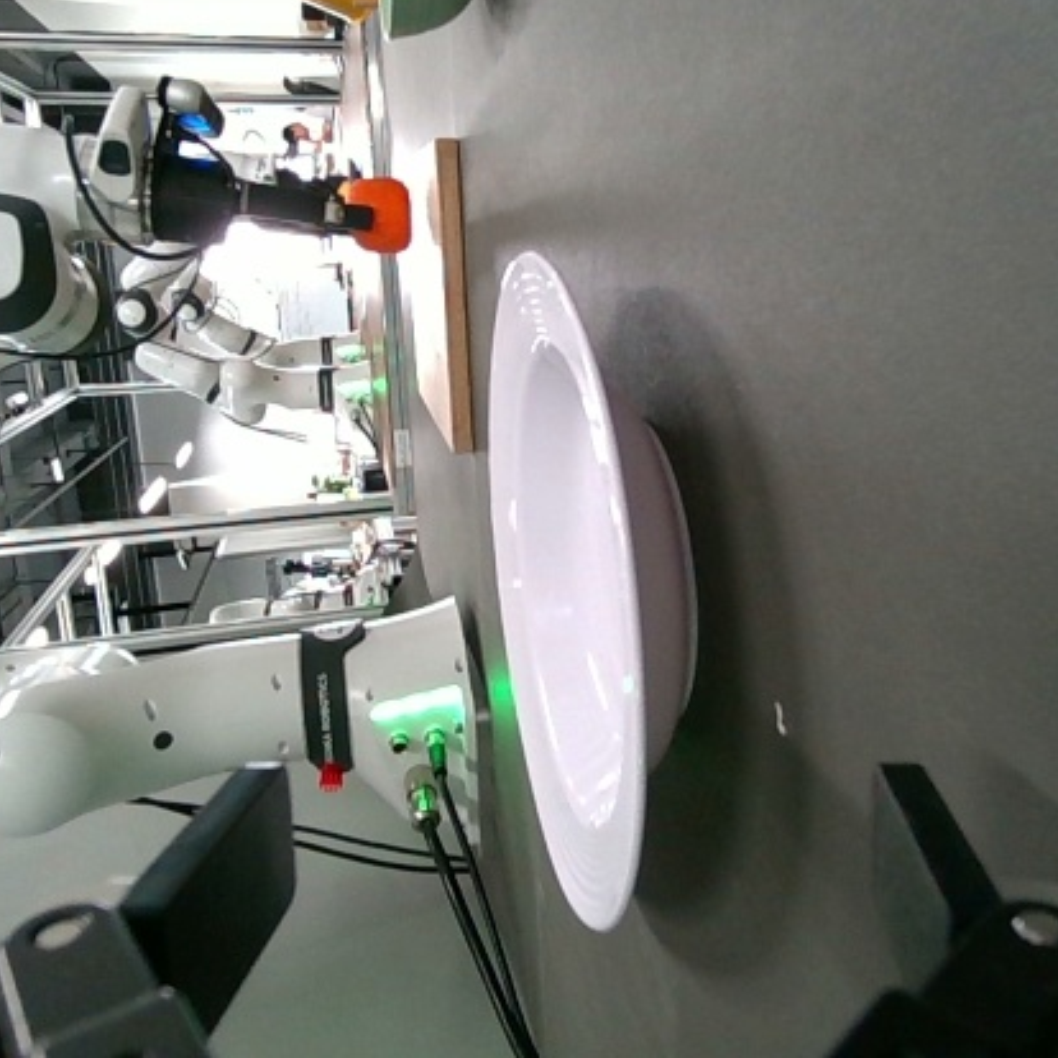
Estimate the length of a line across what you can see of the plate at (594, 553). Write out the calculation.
True size ~ 16.3 cm
Opposite edges: (564, 286), (628, 898)
Size in the image = sqrt((628 - 564)**2 + (898 - 286)**2) = 615 px
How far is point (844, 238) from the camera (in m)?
0.194
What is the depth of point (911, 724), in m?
0.184
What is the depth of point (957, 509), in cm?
16.5
